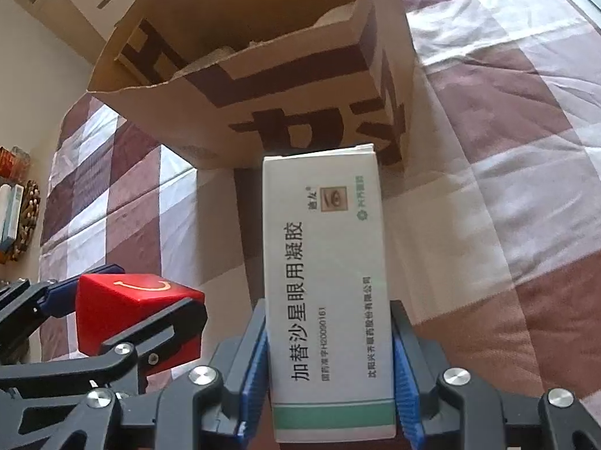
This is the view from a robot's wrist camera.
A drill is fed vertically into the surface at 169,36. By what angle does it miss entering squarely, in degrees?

88 degrees

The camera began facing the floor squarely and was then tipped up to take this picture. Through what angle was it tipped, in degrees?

30 degrees

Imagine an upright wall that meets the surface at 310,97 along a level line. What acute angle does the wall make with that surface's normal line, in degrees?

88 degrees

